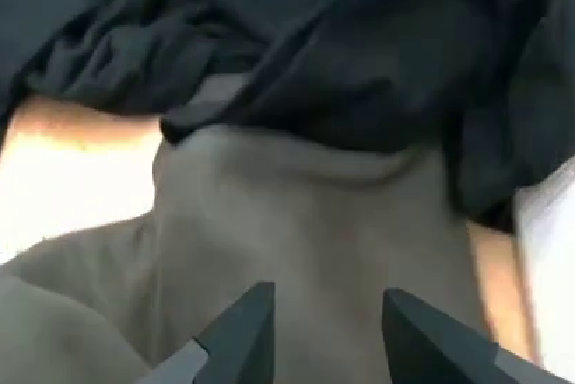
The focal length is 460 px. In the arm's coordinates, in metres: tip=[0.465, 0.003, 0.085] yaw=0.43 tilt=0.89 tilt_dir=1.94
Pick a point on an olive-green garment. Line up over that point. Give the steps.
Olive-green garment: at (329, 222)
Spot straight below the gripper: (311, 350)
Gap right in the image ≈ 0.008 m
Gap up in the image ≈ 0.049 m
Image right, in the arm's axes = (cos(yaw), sin(yaw)) = (cos(0.43), sin(0.43)) = (0.909, 0.417)
Image up, in the arm's axes = (-sin(yaw), cos(yaw)) = (-0.417, 0.909)
Move = gap right · image right + gap up · image up = 0.008 · (0.909, 0.417) + 0.049 · (-0.417, 0.909) = (-0.013, 0.048) m
Goal = tip + move = (0.465, 0.003) + (-0.013, 0.048) = (0.452, 0.051) m
Distance to move = √((-0.013)² + 0.048²) = 0.050 m
Lined up to begin with (within 0.02 m)? 0.050 ≥ 0.02, so no
